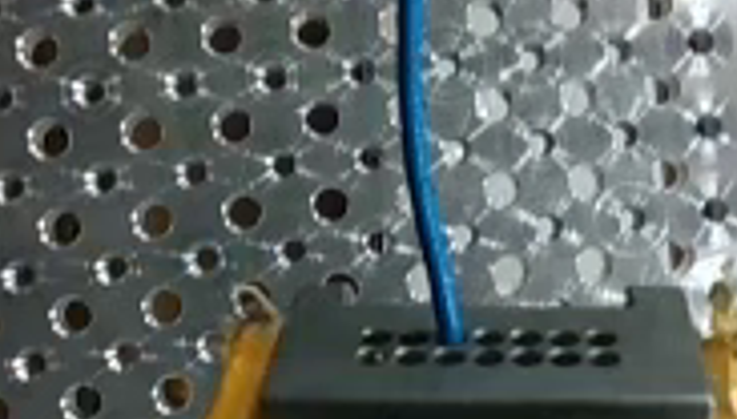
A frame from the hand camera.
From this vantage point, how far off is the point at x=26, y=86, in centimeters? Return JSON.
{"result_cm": 28.0}
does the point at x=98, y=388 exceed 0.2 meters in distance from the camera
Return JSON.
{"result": true}
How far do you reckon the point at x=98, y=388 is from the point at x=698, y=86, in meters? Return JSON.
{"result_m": 0.156}
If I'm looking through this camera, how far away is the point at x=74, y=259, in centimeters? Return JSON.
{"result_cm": 28.0}
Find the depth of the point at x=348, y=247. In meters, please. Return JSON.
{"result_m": 0.280}
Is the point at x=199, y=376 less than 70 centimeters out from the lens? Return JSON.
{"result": true}
